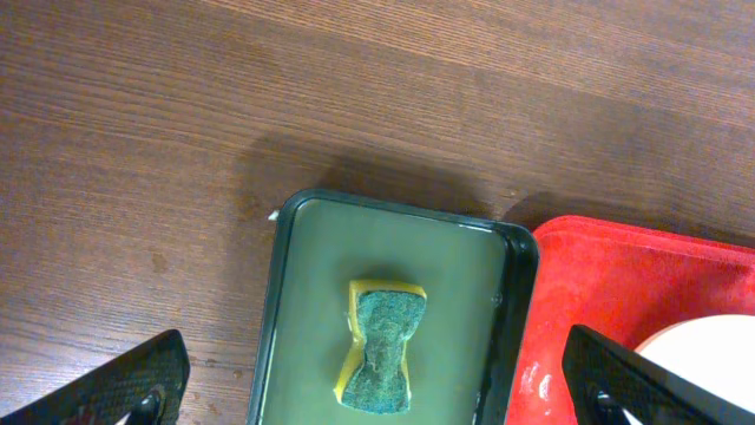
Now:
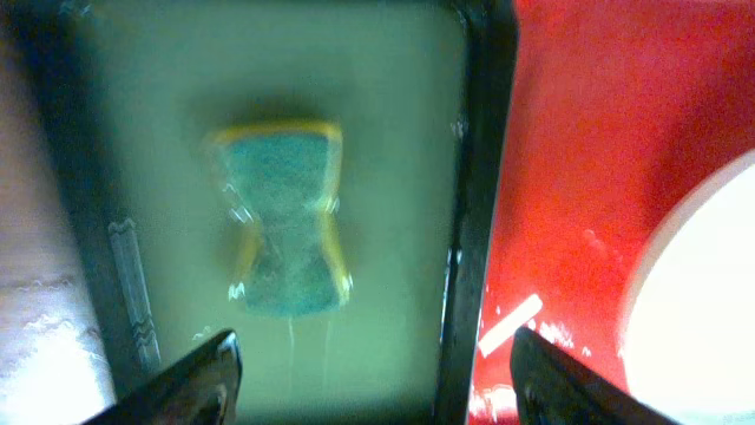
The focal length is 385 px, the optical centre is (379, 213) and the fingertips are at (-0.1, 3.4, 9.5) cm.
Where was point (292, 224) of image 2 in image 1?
[393, 348]
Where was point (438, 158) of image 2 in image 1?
[479, 319]
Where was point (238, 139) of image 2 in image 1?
[370, 289]
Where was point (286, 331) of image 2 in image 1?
out of view
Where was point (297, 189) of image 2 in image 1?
[400, 326]
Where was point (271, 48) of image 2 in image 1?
[397, 241]
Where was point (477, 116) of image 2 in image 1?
[510, 296]
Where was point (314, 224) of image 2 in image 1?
[402, 350]
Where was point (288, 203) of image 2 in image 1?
[393, 334]
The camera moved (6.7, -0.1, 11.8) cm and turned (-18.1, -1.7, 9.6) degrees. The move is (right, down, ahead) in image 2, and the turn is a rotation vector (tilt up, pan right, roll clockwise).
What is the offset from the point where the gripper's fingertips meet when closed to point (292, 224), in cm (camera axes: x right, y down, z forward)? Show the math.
In image 1: (393, 348)
Lens distortion: small
Without the rotation = (393, 348) rotated by (18.1, 1.7, -9.6) degrees = (415, 217)
Parallax in x = 415 − 292 = 123 px
Pixels from centre = 415 − 379 = 36 px
Depth = (focal length × move right − pixels from centre × move ahead) / parallax = (385 × 6.7 − 36 × 11.8) / 123 = (2579.5 − 424.8) / 123 = 2154.7 / 123 = 17.5 cm
Right of the camera = (x − centre x) × depth / focal length = (292 − 379) × 17.5 / 385 = -4.0 cm
Down from the camera = (y − centre y) × depth / focal length = (224 − 213) × 17.5 / 385 = 0.5 cm
Offset = (right, down, depth) − fingertips = (-4.0, 0.5, 17.5) − (-0.1, 3.4, 9.5) = (-3.9, -2.9, 8.0) cm
Between the fingers? no
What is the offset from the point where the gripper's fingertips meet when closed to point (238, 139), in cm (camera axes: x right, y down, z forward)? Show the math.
In image 1: (370, 289)
Lens distortion: small
Without the rotation = (370, 289) rotated by (18.1, 1.7, -9.6) degrees = (384, 166)
Parallax in x = 384 − 238 = 146 px
Pixels from centre = 384 − 379 = 5 px
Depth = (focal length × move right − pixels from centre × move ahead) / parallax = (385 × 6.7 − 5 × 11.8) / 146 = (2579.5 − 59) / 146 = 2520.5 / 146 = 17.3 cm
Right of the camera = (x − centre x) × depth / focal length = (238 − 379) × 17.3 / 385 = -6.3 cm
Down from the camera = (y − centre y) × depth / focal length = (139 − 213) × 17.3 / 385 = -3.3 cm
Offset = (right, down, depth) − fingertips = (-6.3, -3.3, 17.3) − (-0.1, 3.4, 9.5) = (-6.2, -6.7, 7.8) cm
Between the fingers? no
